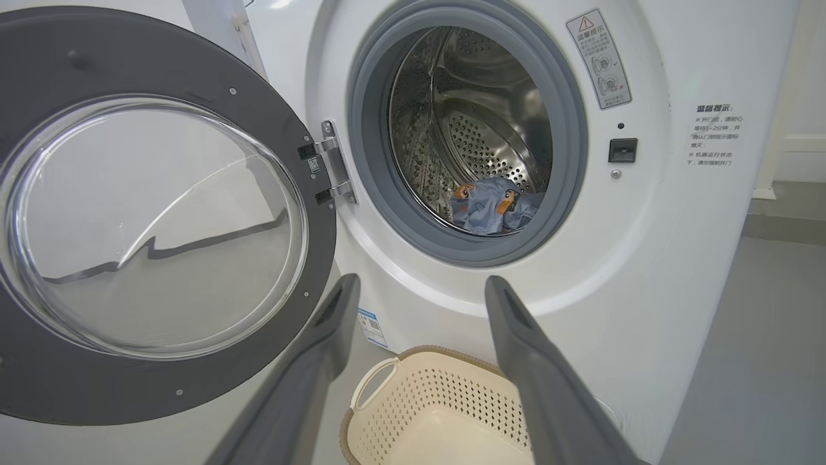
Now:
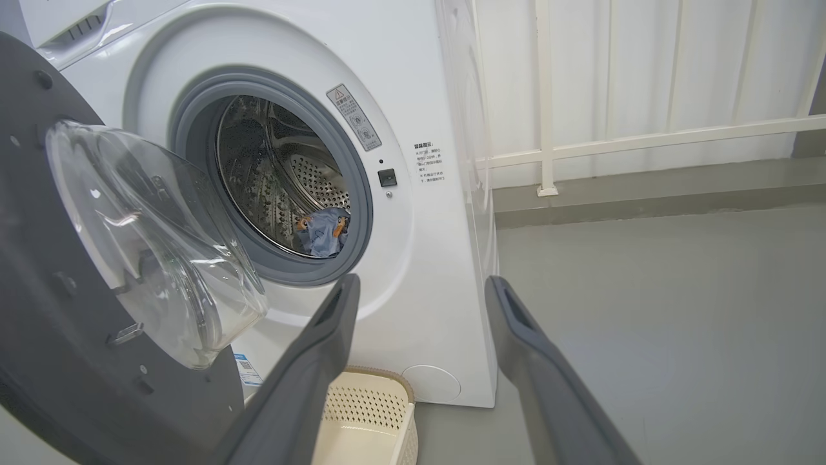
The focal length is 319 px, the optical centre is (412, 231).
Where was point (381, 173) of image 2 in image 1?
[614, 142]
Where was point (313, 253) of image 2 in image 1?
[467, 227]
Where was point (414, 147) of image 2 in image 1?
[697, 110]
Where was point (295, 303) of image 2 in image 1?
[436, 278]
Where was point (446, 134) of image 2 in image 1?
[765, 95]
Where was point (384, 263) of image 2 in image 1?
[574, 260]
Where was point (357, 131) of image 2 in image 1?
[598, 79]
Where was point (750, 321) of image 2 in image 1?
out of view
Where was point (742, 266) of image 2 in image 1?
out of view
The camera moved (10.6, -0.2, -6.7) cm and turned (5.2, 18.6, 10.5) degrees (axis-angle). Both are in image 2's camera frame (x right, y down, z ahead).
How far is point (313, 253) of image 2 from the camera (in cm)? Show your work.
Match in image 1: (467, 227)
Lens distortion: small
Corrected for the turn = (467, 227) rotated by (-5.2, -18.6, -10.5) degrees = (364, 256)
Parallax in x = 364 - 313 = 51 px
Pixels from centre = 364 - 412 = -48 px
Depth = (focal length × move right - pixels from centre × move ahead) / parallax = (319 × 10.6 - (-48) × (-6.7)) / 51 = (3381.4 - 321.6) / 51 = 3059.8 / 51 = 60.0 cm
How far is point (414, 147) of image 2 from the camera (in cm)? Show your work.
Match in image 1: (697, 110)
Lens distortion: too large to triangulate
Estimated depth ≈ 35.7 cm
